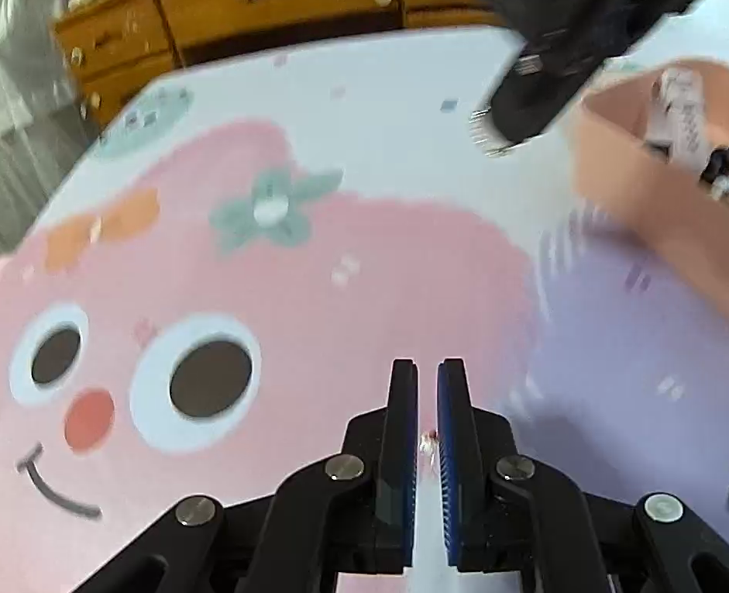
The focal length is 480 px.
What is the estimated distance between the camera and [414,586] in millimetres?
131

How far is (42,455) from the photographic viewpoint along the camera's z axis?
0.19 meters

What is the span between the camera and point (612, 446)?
0.14m

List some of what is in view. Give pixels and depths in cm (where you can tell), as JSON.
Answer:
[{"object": "peach jewelry box", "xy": [676, 225], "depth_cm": 16.4}, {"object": "red stone", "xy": [428, 444]}, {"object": "table cover", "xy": [281, 287], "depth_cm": 22.2}, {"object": "brooch", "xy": [488, 136]}]

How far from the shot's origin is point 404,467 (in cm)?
8.1

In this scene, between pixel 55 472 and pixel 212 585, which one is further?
pixel 55 472

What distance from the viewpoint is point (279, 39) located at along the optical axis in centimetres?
82.3

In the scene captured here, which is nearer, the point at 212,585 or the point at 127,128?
the point at 212,585

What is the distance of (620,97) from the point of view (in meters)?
0.20

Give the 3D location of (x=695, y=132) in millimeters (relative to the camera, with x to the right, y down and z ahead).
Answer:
(141, -69, 159)

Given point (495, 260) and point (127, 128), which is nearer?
point (495, 260)

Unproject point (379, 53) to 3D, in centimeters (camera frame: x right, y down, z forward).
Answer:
(0.9, -20.7, 37.1)

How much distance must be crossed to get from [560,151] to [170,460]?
250mm

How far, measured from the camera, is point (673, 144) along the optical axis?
0.546 feet

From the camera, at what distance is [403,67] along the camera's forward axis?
343 millimetres

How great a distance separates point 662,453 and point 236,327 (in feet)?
0.60

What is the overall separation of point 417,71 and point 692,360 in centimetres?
28.3

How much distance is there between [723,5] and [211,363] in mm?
561
